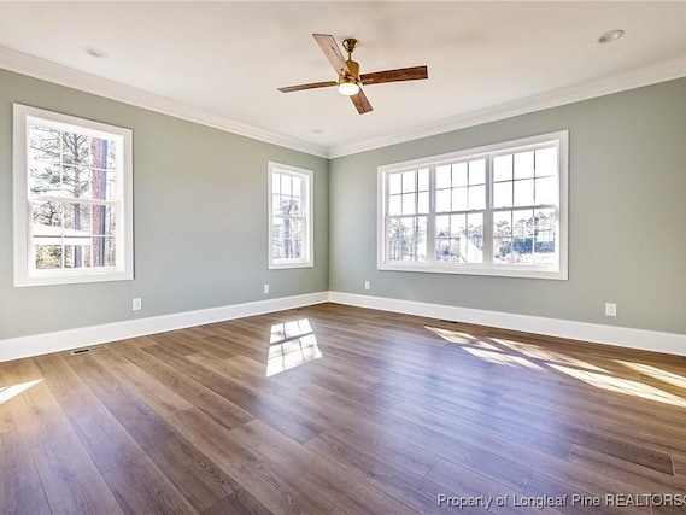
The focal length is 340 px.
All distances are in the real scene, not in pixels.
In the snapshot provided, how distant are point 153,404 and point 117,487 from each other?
841 mm

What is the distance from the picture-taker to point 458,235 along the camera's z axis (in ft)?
15.9

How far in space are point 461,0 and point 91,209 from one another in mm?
4026

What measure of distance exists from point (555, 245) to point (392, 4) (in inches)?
124

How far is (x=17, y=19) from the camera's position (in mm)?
2669

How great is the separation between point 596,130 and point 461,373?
3.06 m

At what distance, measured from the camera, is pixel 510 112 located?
426 cm

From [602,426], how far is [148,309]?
4.42m

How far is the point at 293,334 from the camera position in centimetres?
407

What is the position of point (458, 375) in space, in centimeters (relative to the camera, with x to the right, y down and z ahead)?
(95, 96, 278)

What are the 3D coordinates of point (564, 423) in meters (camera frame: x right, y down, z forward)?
(1.32, 0.99, 2.02)

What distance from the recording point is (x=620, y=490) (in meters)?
1.47

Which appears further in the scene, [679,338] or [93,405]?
[679,338]

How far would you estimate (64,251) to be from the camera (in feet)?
11.7

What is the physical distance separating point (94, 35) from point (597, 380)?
194 inches

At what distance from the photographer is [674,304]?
3289mm

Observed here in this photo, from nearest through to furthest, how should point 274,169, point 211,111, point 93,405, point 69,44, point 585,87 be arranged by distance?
point 93,405
point 69,44
point 585,87
point 211,111
point 274,169

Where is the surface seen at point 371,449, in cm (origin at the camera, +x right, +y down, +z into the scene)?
(15, 100, 178)

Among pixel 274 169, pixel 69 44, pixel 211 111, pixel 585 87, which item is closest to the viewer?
pixel 69 44

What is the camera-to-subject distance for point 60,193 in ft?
11.6

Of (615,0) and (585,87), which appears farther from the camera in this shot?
(585,87)

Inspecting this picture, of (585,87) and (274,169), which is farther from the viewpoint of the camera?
(274,169)

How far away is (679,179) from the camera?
3.24 metres
